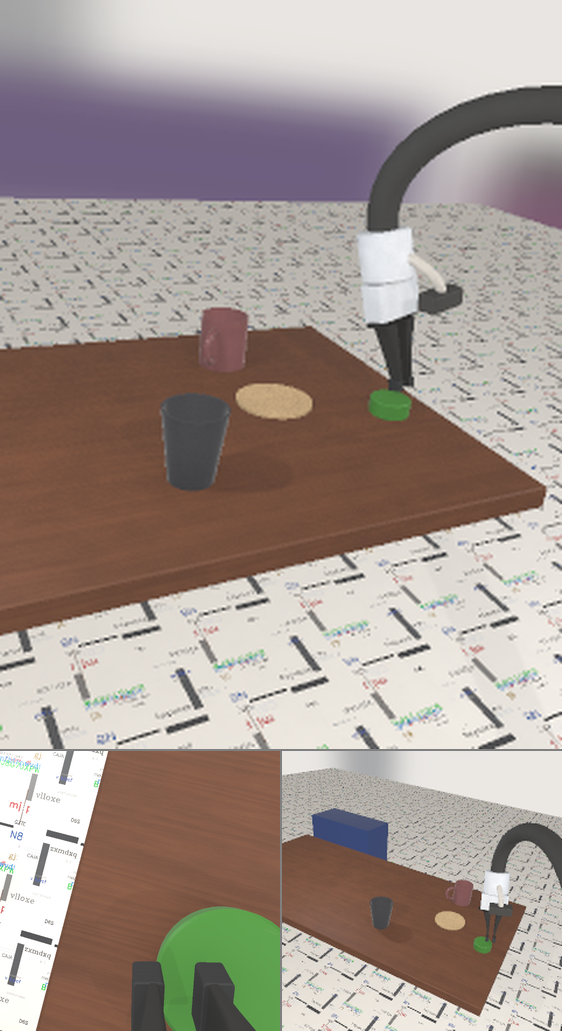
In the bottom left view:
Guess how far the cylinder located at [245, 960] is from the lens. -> 13 centimetres
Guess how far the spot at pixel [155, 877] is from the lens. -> 16 centimetres
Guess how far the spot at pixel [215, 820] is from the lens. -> 15 centimetres
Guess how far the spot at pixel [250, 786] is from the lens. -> 15 centimetres
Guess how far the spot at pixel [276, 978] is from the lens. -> 13 centimetres
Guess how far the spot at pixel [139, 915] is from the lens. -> 16 centimetres
